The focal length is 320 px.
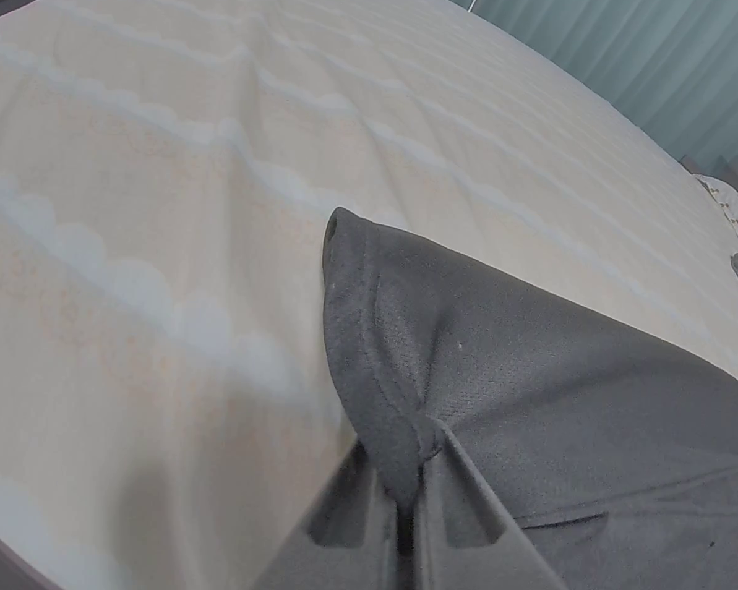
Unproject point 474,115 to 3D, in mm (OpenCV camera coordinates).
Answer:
(89, -154, 238)

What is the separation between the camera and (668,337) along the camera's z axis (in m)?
0.176

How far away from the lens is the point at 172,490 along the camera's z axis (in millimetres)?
66

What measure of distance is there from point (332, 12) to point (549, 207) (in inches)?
12.83

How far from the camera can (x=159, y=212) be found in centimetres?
10.1

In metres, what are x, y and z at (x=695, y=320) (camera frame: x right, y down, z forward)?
(0.300, 0.033, 0.209)

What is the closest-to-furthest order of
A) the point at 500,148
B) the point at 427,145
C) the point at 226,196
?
1. the point at 226,196
2. the point at 427,145
3. the point at 500,148

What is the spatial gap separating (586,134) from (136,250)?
53.3cm

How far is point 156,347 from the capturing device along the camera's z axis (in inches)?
3.19

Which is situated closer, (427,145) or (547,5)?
(427,145)

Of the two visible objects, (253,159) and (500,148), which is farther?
(500,148)

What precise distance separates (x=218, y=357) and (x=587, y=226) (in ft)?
0.830

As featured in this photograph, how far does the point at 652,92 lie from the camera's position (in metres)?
0.918

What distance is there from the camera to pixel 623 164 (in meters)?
0.371

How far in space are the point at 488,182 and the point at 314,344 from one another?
0.500 ft

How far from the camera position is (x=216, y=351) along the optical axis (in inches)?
3.43

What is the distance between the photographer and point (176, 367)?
0.081 metres

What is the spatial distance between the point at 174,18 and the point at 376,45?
18.4 cm

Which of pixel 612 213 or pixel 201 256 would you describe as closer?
pixel 201 256

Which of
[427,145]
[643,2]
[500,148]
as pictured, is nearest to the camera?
[427,145]

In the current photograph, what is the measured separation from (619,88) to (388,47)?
57.14 inches

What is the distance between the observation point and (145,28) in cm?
15.8

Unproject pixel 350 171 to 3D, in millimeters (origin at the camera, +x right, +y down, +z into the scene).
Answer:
(-10, -58, 144)
